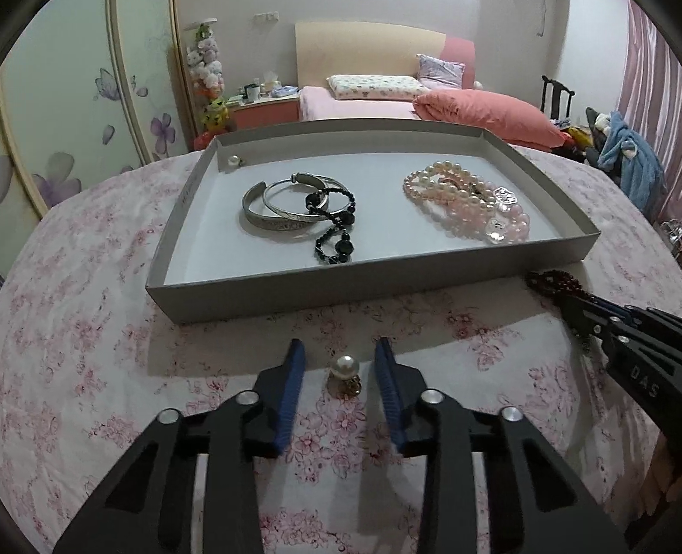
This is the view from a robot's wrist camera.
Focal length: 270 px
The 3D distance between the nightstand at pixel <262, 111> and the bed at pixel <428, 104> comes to 107.1 cm.
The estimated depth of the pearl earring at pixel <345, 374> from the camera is 11.4 cm.
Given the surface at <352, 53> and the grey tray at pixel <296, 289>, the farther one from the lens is the surface at <352, 53>.
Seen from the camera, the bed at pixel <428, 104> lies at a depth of 114.4 cm.
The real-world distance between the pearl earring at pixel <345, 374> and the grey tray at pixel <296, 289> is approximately 4.5 cm.
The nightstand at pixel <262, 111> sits 151.6 cm from the camera.
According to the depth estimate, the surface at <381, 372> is 10.3 cm from the camera.
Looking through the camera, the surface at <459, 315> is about 14.1 cm away.
